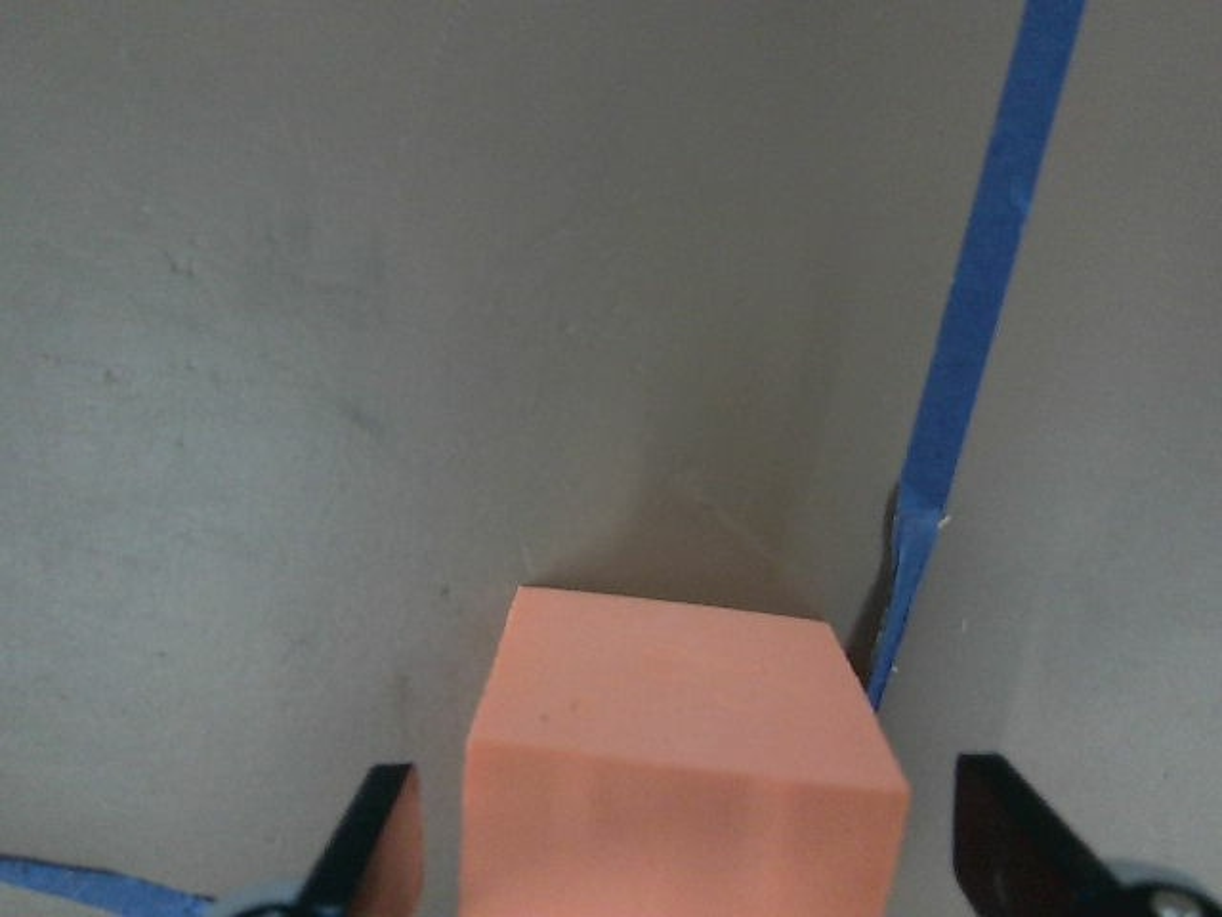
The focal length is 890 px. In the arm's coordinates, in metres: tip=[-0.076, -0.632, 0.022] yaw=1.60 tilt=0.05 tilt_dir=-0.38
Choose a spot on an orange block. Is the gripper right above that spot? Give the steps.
Orange block: pixel (676, 759)
Where the gripper would land: (680, 781)
Gap right in the image ≈ -0.001 m
Gap up in the image ≈ 0.023 m
Image right, in the arm's axes = (cos(yaw), sin(yaw)) = (cos(1.60), sin(1.60)) = (-0.029, 1.000)
Image up, in the arm's axes = (-sin(yaw), cos(yaw)) = (-1.000, -0.029)
Move = gap right · image right + gap up · image up = -0.001 · (-0.029, 1.000) + 0.023 · (-1.000, -0.029) = (-0.023, -0.002) m
Target = tip + move = (-0.076, -0.632) + (-0.023, -0.002) = (-0.099, -0.634) m
Distance to move = √((-0.023)² + (-0.002)²) = 0.023 m
Lined up (within 0.02 m)? 0.023 ≥ 0.02, so no
